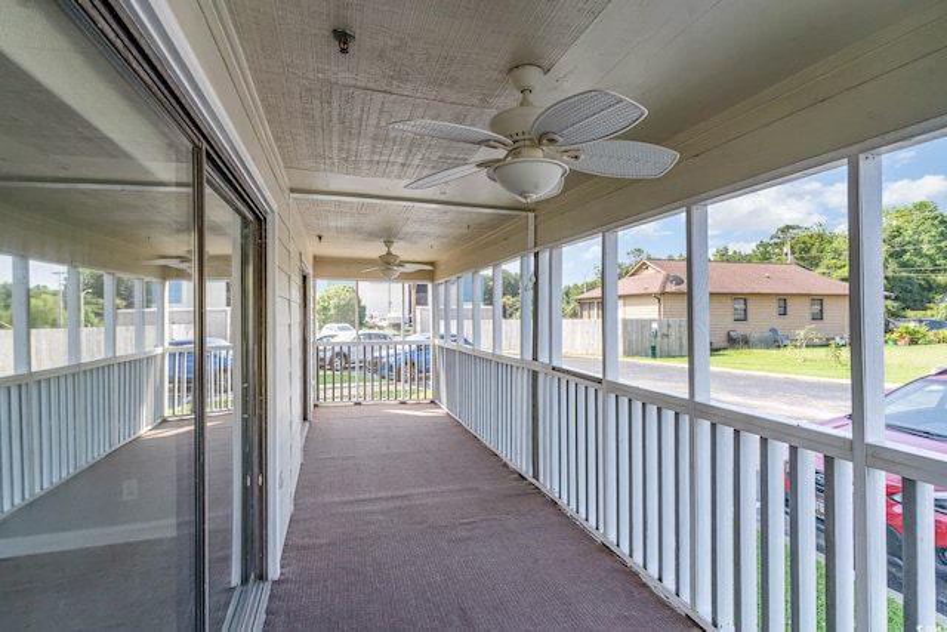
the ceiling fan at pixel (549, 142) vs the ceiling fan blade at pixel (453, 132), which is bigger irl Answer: the ceiling fan
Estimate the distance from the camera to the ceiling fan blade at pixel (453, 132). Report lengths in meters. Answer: 2.36 m
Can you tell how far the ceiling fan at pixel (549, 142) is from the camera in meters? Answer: 2.43 m
